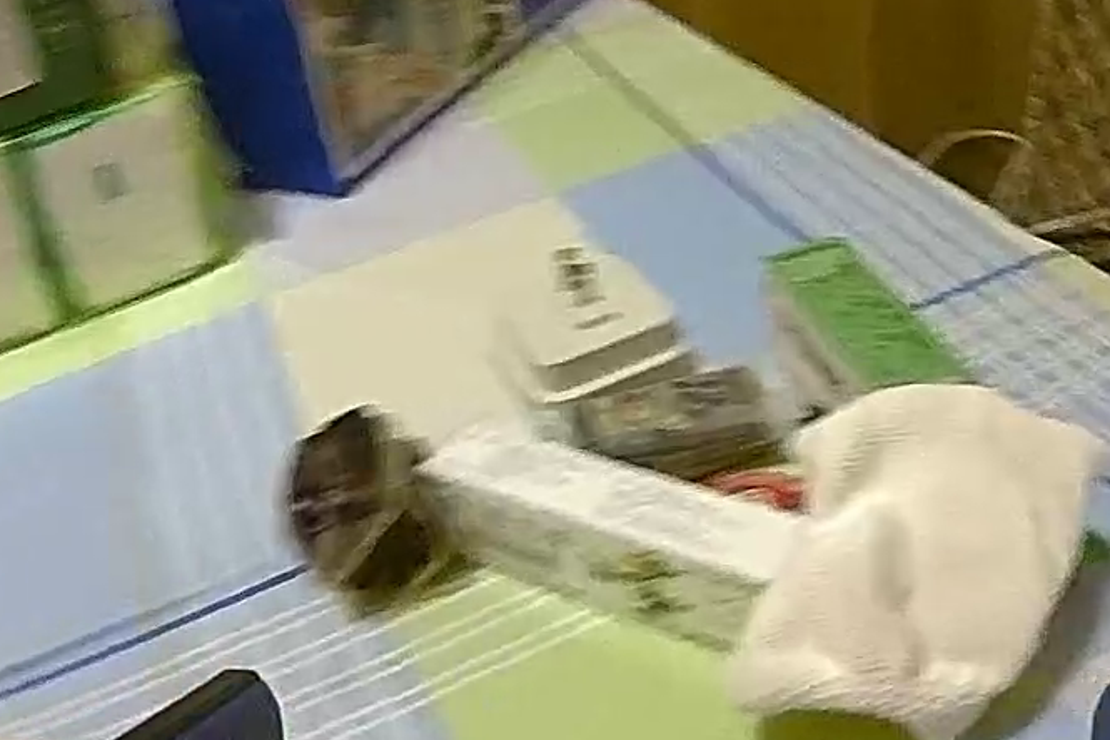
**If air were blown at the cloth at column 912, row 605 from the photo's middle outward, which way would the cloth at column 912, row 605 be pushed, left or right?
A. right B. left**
A. right

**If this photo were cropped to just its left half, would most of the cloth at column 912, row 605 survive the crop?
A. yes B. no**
B. no

